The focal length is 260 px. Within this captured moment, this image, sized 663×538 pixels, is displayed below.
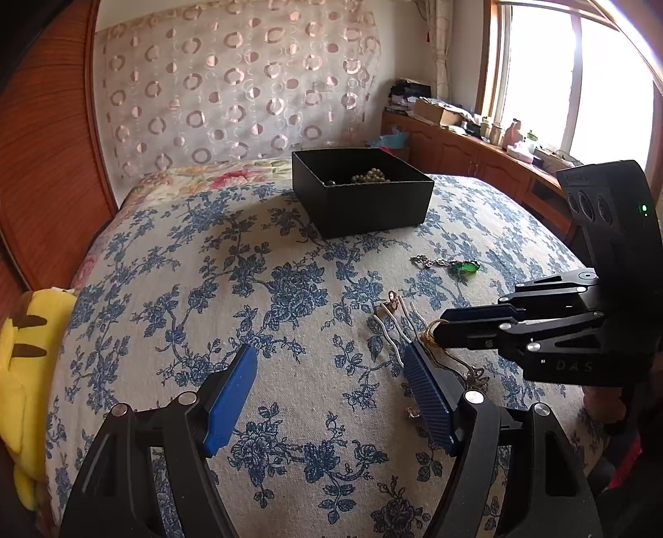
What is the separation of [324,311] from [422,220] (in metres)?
0.172

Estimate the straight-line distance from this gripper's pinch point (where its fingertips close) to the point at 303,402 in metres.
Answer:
0.039

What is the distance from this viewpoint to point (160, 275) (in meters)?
0.205

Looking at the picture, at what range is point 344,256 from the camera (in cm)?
23.3

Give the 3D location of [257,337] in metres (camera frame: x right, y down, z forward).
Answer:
(-0.051, 0.038, 0.167)

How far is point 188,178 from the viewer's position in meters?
1.087

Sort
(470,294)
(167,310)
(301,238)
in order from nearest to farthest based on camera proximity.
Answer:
(167,310) → (470,294) → (301,238)

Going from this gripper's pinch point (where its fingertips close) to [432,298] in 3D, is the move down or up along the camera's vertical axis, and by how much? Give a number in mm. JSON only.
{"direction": "up", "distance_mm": 21}

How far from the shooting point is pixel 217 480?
96 mm

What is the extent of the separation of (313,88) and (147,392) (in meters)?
2.211

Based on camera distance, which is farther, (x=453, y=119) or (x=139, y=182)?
(x=453, y=119)

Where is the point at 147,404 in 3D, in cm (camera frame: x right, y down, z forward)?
(-12.0, 8.0, 11.9)

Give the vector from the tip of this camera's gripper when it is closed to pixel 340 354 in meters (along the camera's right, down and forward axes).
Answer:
(0.006, 0.013, 0.031)

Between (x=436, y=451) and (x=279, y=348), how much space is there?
11.9 centimetres

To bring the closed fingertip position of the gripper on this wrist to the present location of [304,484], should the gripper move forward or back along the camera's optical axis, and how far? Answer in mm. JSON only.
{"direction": "back", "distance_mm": 30}

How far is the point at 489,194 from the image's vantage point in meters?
0.396

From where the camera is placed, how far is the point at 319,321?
0.591 feet

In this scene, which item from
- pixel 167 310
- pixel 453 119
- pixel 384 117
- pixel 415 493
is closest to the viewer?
pixel 415 493

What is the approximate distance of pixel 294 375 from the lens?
149 mm

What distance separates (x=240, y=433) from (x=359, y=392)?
75 millimetres

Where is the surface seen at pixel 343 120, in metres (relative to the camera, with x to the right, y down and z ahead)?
(0.104, -1.383, 1.870)

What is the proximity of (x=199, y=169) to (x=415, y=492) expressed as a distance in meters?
1.498

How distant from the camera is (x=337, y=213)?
0.764 ft

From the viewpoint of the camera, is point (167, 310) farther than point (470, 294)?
No

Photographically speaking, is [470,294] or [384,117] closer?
[470,294]

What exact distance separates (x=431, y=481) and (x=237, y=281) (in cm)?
20.3

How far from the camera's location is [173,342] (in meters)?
0.156
